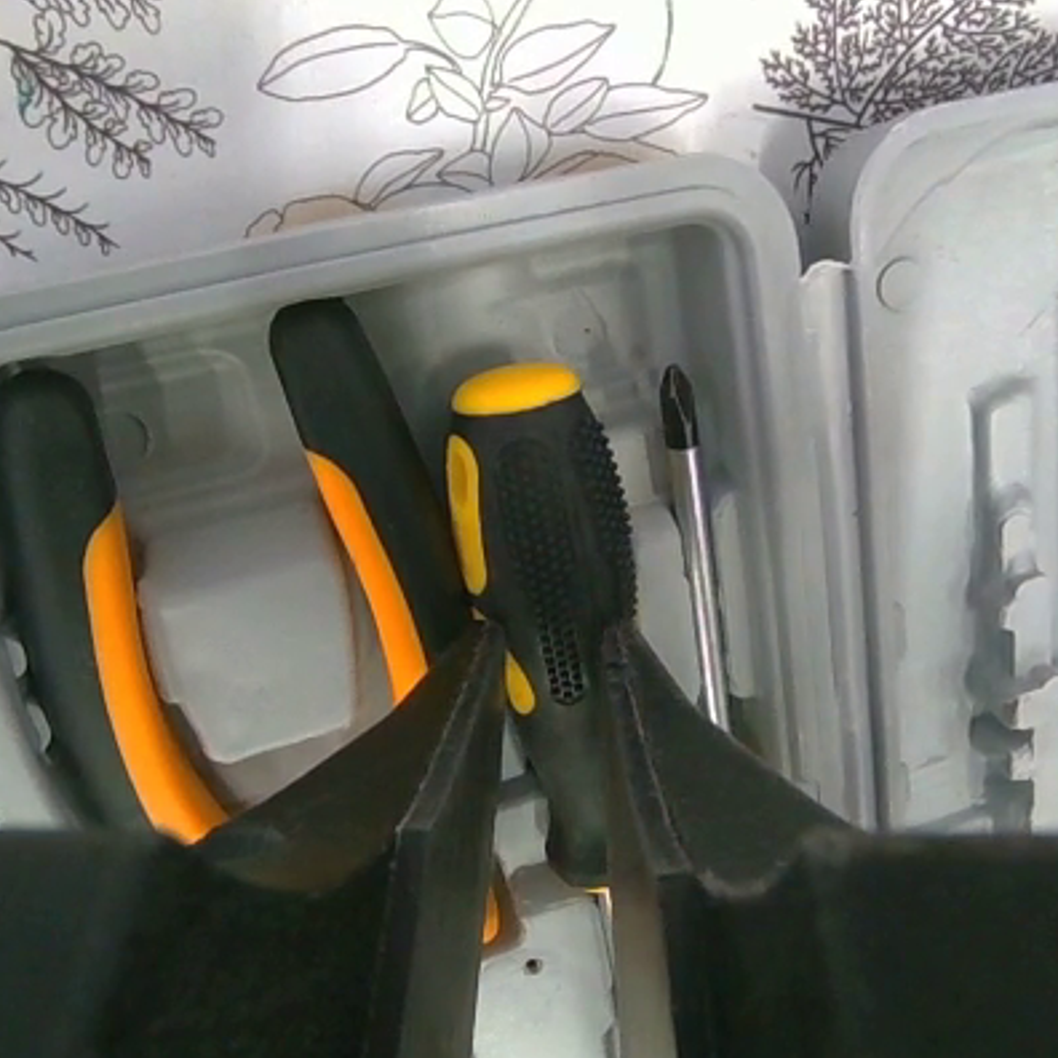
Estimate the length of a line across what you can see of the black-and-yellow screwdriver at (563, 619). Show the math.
Actual size ≈ 6.5 cm
Edges: (505, 366), (605, 799)
Size in the image = sqrt((605 - 505)^2 + (799 - 366)^2) = 444 px
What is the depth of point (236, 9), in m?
0.135
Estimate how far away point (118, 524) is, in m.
0.133
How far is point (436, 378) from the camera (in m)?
0.153
